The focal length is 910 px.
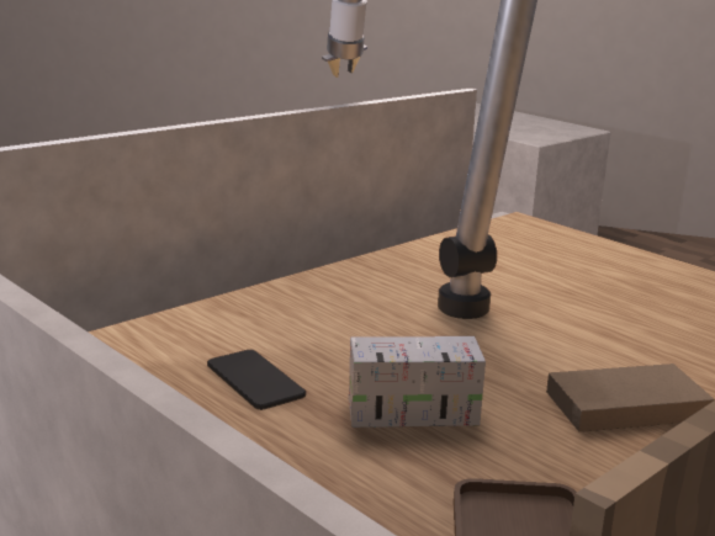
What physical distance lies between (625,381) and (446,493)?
33.7cm

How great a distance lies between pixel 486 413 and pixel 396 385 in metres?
0.14

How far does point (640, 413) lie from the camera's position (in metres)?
1.13

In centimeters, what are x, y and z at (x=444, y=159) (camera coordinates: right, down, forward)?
(19.3, -24.1, 202.5)

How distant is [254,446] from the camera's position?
0.47 m

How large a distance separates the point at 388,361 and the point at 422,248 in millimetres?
688

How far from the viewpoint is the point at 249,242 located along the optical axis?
171.2cm

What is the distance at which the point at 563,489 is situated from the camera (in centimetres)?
98.2

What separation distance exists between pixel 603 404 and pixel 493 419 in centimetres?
13.8

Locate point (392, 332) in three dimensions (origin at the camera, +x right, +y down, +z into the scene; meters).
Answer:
(0.054, 0.098, 1.388)

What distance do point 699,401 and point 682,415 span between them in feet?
0.10

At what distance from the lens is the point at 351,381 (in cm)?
112.3

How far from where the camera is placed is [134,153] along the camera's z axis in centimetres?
149.8

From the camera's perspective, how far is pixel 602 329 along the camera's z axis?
142.1 centimetres

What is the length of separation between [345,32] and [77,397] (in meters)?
1.27

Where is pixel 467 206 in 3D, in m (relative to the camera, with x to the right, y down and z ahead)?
(0.168, -0.094, 1.384)

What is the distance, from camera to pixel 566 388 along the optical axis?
116.5 cm

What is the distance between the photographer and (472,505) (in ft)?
3.17
